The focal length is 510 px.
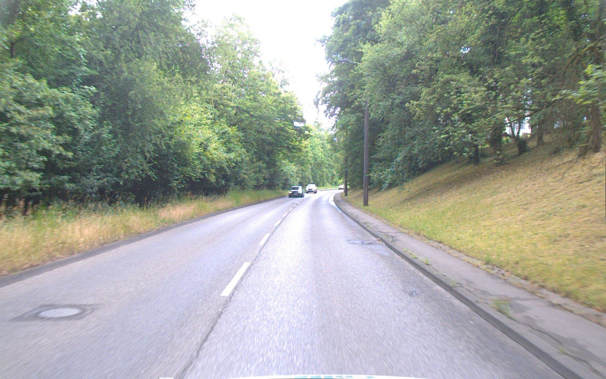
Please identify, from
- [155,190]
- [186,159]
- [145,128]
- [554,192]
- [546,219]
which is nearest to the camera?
[546,219]

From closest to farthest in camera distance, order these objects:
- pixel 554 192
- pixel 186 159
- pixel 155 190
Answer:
pixel 554 192
pixel 186 159
pixel 155 190

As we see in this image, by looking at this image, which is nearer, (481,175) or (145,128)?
(145,128)

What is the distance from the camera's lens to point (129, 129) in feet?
54.2

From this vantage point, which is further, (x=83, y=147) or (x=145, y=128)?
(x=145, y=128)

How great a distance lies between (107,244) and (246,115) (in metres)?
34.7

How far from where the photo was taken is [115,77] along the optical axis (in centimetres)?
1513

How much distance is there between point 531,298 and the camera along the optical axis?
6599 mm

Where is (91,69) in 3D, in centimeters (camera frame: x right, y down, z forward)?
(-693, -356, 1626)

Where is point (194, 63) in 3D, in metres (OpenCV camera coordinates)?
(-3.95, -4.05, 17.73)

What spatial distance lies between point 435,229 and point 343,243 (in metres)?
2.66

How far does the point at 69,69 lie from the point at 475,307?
13178 mm

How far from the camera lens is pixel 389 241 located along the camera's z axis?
1346 centimetres

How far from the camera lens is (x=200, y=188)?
34.3 m

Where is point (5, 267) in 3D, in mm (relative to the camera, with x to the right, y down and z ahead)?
(-4623, 1175, 7777)

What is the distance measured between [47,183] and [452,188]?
17417 mm

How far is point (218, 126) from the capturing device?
3482cm

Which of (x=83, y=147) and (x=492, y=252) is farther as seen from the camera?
(x=83, y=147)

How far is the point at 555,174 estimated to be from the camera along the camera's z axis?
1589 cm

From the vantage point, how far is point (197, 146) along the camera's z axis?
921 inches

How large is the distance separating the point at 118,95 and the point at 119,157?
9.87 feet

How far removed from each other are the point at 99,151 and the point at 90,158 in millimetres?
317

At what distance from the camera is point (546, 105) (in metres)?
12.5
